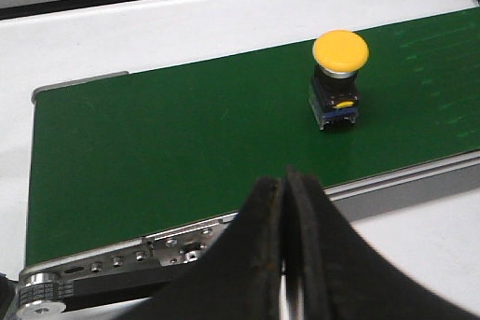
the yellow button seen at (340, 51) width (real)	4 centimetres
